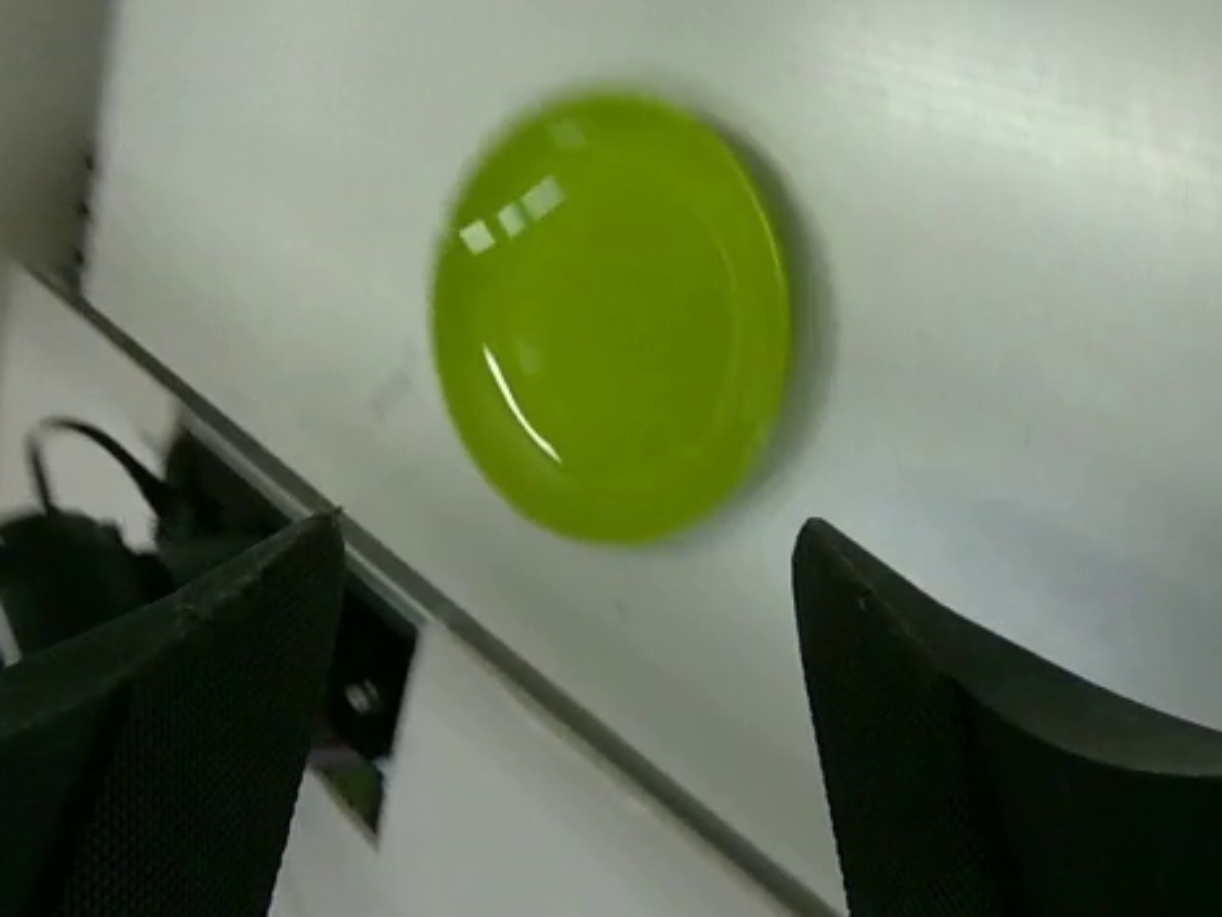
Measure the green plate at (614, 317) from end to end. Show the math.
Physical size ≈ 15.1 cm
Edges: (613, 92), (613, 544)
Apparent size = 544 - 92 = 452 px
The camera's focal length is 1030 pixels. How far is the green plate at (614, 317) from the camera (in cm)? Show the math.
Distance from the camera = focal length · physical size / apparent size = 1030 · 15.1 / 452 = 34.4 cm
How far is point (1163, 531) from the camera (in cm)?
25.4
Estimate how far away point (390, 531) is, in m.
0.441
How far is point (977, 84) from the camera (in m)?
0.273
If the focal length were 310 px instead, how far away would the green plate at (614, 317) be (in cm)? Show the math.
Distance from the camera = focal length · physical size / apparent size = 310 · 15.1 / 452 = 10.4 cm
